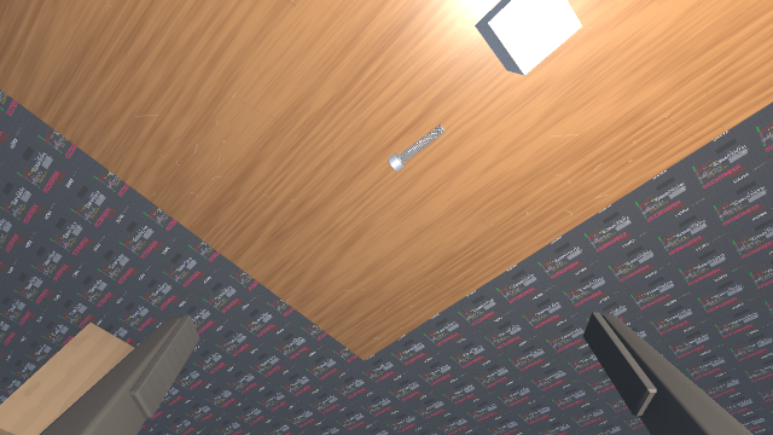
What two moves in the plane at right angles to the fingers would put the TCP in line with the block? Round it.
Right: 12 cm / up: 7 cm
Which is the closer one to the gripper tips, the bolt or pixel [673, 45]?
The bolt
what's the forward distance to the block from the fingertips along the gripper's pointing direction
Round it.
About 26 cm
